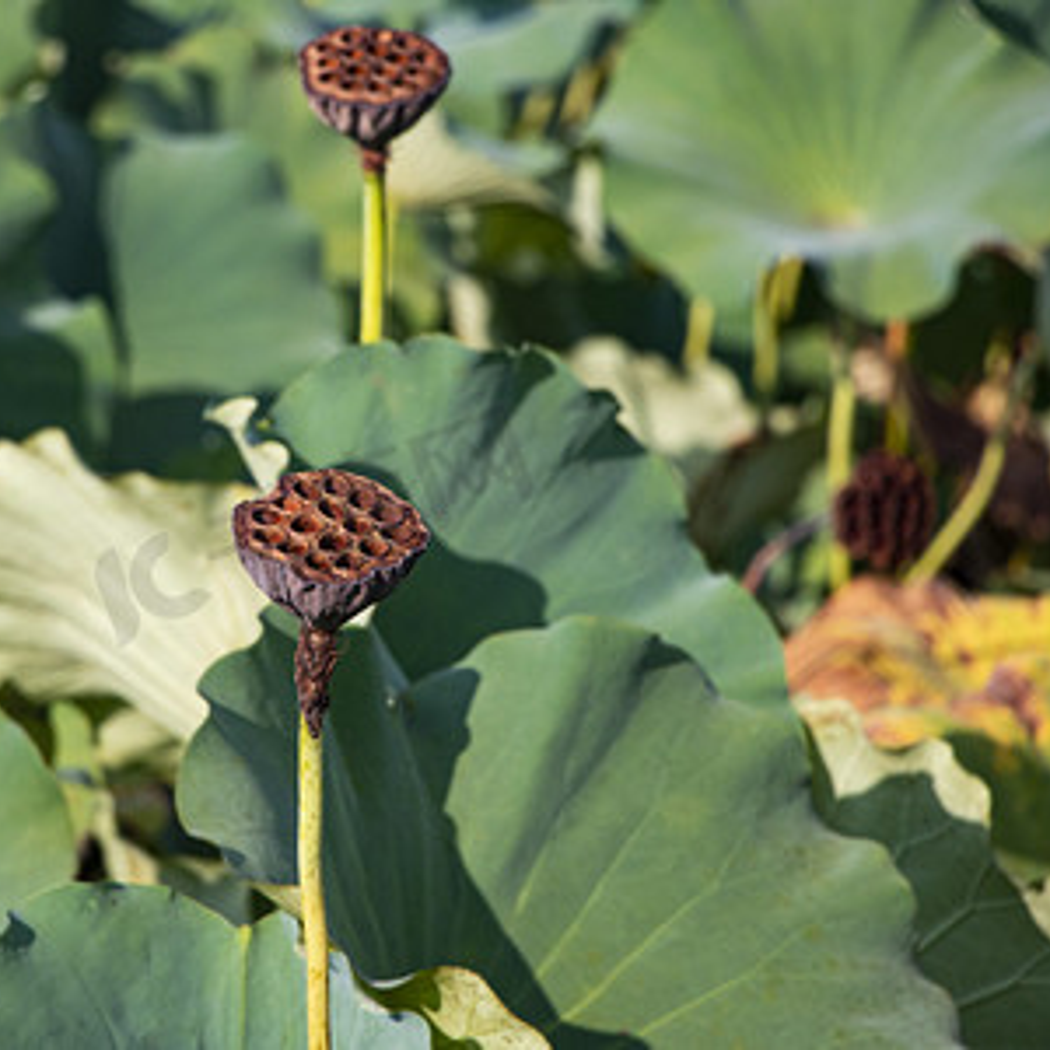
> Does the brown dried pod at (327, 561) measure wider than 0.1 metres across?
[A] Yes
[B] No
[B]
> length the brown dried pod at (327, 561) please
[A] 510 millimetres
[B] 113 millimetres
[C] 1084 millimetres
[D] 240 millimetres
[B]
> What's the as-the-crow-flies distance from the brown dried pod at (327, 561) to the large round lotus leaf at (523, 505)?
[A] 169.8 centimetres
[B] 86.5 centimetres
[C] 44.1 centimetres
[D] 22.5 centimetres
[C]
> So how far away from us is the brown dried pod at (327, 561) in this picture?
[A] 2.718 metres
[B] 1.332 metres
[B]
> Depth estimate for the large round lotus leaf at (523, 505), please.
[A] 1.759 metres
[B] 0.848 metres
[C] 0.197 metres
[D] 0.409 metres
[A]
